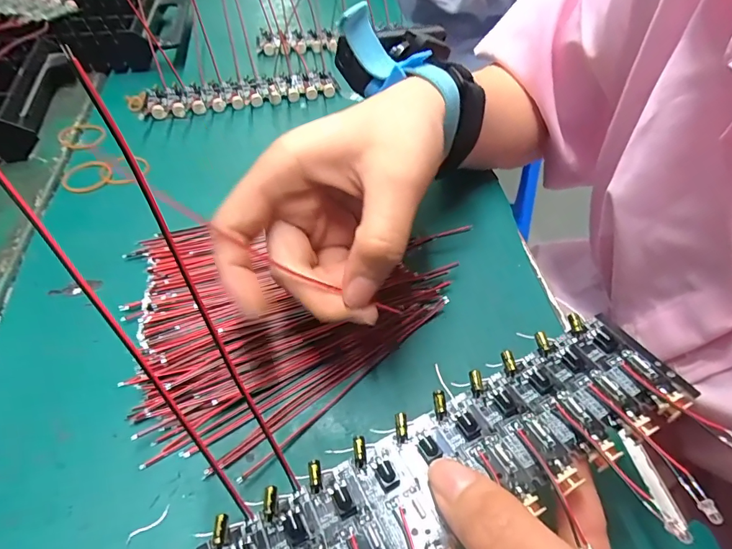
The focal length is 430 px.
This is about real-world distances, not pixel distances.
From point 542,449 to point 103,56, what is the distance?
46.3 cm

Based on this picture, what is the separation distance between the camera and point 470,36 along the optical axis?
28.49 inches

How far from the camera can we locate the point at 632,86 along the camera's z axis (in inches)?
9.16

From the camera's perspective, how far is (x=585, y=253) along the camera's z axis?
0.390 metres

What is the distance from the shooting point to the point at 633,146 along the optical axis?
0.207 metres

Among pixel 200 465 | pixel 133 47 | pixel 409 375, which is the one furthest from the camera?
pixel 133 47

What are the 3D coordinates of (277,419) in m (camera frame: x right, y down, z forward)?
(-0.040, 0.065, 0.194)

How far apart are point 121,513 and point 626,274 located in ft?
0.847

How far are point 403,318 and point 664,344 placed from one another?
4.98 inches

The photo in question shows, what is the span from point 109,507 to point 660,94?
0.289 m

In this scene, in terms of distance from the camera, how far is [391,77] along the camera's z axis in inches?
8.23

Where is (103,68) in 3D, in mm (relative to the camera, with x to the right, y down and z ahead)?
(-241, -189, 395)

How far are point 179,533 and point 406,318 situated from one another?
13.5cm

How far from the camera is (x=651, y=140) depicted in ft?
0.648

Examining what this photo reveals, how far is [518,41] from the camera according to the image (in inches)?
11.07

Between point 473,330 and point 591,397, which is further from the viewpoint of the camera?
point 473,330

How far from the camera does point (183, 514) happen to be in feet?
0.555

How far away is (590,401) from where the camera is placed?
0.487 feet

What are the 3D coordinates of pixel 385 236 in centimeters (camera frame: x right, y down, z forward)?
(0.7, -1.4, 15.9)

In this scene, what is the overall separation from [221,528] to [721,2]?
26.0cm

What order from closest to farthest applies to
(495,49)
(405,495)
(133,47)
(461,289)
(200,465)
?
(405,495)
(200,465)
(461,289)
(495,49)
(133,47)

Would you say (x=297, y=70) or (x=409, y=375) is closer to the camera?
(x=409, y=375)

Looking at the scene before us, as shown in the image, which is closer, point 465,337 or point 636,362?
point 636,362
